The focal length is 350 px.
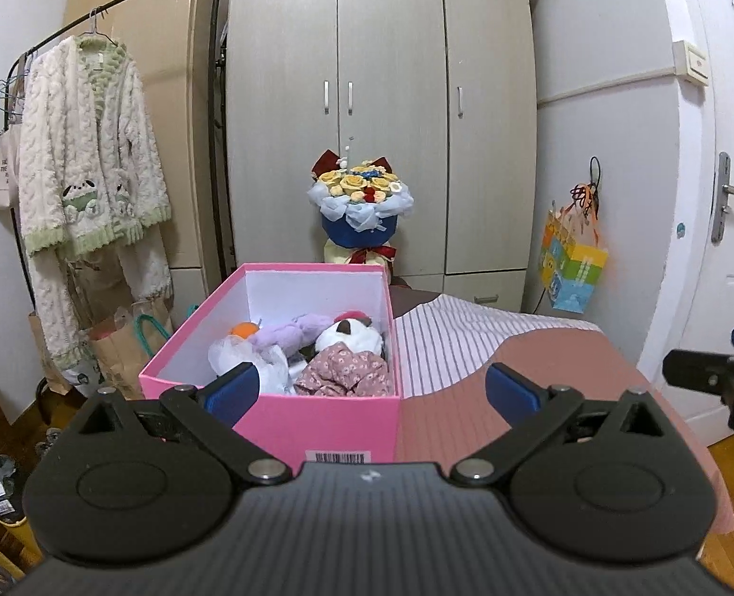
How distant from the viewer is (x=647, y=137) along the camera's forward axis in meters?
0.567

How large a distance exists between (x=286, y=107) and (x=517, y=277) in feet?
3.324

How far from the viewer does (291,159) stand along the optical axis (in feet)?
3.310

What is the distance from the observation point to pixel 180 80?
36.55 inches

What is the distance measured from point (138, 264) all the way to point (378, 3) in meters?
1.194

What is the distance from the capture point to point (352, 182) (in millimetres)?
837

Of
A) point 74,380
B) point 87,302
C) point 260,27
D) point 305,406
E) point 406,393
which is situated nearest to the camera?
point 305,406

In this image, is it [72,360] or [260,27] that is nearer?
[72,360]

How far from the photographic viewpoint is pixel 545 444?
6.4 centimetres

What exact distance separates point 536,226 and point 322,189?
82.3 centimetres

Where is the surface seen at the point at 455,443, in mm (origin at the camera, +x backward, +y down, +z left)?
(-326, 146, -88)

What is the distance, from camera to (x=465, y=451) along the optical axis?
31.5 centimetres

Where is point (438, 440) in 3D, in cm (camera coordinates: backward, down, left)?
(-33.1, 14.4, -7.1)

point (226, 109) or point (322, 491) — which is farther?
point (226, 109)

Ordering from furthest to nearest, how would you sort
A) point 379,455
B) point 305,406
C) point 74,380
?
point 74,380 > point 379,455 > point 305,406

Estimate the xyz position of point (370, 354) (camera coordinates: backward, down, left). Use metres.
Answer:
(-0.358, 0.057, -0.004)

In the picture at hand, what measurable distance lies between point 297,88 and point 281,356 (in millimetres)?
911

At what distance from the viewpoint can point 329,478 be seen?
55mm

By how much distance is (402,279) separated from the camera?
121.1cm

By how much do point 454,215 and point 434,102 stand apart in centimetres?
38.5

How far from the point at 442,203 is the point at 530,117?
0.466 m

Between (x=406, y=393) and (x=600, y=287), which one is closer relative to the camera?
(x=406, y=393)

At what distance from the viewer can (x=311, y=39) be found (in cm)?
86.3
